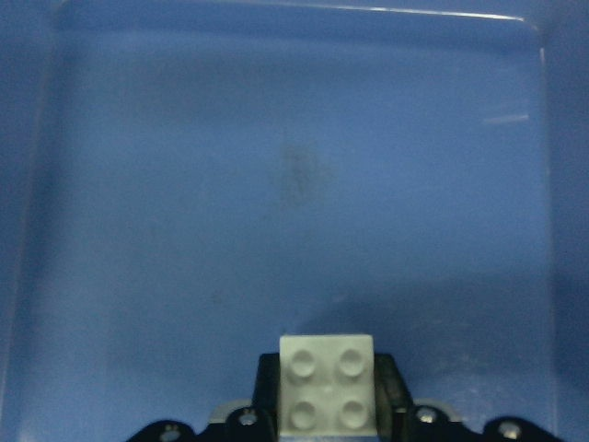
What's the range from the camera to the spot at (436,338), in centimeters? Roughly 17.2 centimeters
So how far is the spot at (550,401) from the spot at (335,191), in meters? Roughly 0.120 meters
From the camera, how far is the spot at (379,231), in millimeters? Roughly 177 millimeters
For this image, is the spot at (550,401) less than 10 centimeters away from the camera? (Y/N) N
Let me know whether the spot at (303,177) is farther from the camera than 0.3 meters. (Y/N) N
